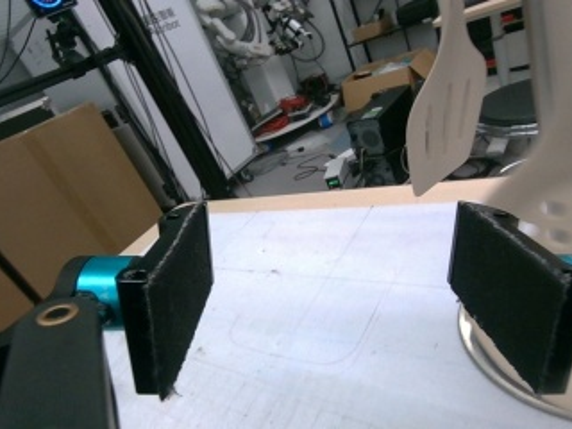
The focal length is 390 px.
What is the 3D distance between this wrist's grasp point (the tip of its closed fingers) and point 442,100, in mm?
173

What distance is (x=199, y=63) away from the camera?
2.41m

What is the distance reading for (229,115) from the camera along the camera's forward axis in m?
2.64

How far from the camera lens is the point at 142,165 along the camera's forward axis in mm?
2226

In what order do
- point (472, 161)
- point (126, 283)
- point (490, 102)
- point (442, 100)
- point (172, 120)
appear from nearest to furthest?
1. point (126, 283)
2. point (442, 100)
3. point (490, 102)
4. point (172, 120)
5. point (472, 161)

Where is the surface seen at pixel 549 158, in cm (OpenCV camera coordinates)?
(14.3, -3.1, 20.7)

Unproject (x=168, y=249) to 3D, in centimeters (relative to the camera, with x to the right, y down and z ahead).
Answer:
(-2.5, 0.7, 8.3)

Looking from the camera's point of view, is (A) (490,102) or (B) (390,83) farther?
(B) (390,83)

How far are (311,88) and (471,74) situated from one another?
3.20 metres

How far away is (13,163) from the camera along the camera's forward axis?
173.1cm

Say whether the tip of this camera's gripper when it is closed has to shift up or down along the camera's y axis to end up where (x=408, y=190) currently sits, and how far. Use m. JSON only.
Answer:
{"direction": "up", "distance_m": 0.038}

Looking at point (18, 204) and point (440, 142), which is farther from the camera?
point (18, 204)

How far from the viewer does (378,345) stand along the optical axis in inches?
12.07

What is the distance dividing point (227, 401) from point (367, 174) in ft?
5.32

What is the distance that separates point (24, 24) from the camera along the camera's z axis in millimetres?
2400

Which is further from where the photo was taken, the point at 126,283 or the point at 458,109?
the point at 458,109

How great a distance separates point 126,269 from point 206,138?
1.56 metres

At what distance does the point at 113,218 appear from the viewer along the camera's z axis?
2048 mm

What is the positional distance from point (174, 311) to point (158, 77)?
59.82 inches

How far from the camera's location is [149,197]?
87.77 inches

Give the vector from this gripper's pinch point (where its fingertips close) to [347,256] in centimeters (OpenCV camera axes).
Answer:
(5.6, 3.9, 30.9)

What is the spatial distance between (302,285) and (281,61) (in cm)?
303.2

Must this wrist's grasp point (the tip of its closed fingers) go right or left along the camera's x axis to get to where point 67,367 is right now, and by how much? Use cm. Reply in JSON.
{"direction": "left", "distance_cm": 4.1}

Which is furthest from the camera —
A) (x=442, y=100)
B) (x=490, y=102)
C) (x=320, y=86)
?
(x=320, y=86)

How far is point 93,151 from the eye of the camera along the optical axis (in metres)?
1.98

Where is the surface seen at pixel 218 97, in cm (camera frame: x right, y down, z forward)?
(-44.0, -77.0, 255.6)

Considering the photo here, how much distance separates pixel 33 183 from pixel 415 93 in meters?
1.80
